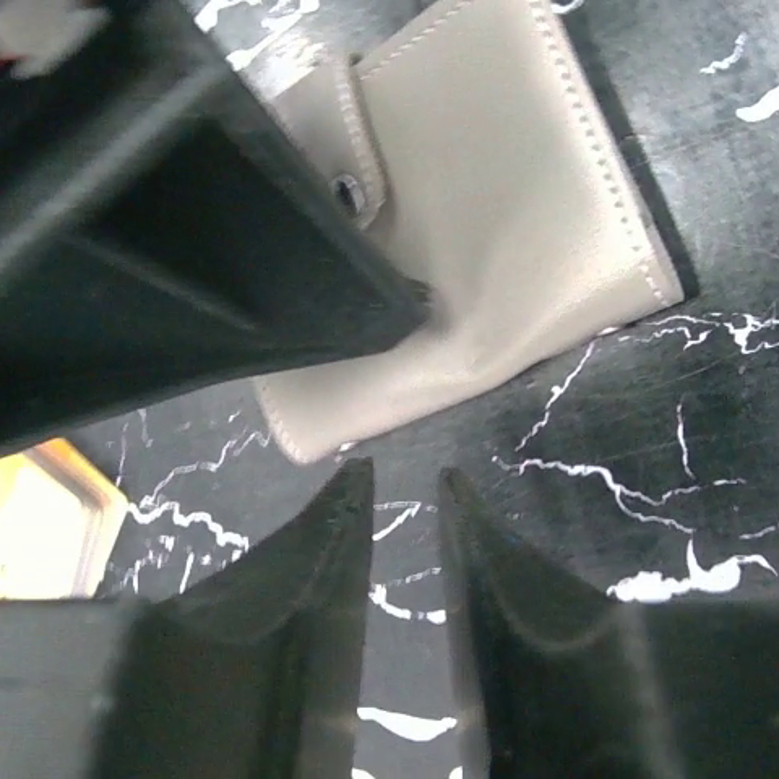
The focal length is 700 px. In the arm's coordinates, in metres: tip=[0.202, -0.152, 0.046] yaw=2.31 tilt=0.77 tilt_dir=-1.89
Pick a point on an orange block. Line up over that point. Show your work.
Orange block: pixel (36, 520)
Where the gripper would land: (460, 438)
Error right in the image ~ -0.154 m
Error up in the image ~ -0.047 m
Image right, in the arm's axes = (cos(yaw), sin(yaw)) = (cos(2.31), sin(2.31)) = (-0.674, 0.739)
Image up, in the arm's axes = (-sin(yaw), cos(yaw)) = (-0.739, -0.674)
Move = error right * image right + error up * image up = -0.154 * (-0.674, 0.739) + (-0.047) * (-0.739, -0.674) = (0.139, -0.082) m
Target = tip + move = (0.202, -0.152) + (0.139, -0.082) = (0.341, -0.234) m
Distance to move = sqrt(0.139**2 + (-0.082)**2) = 0.161 m
Already lined up (within 0.02 m)? 0.161 >= 0.02, so no
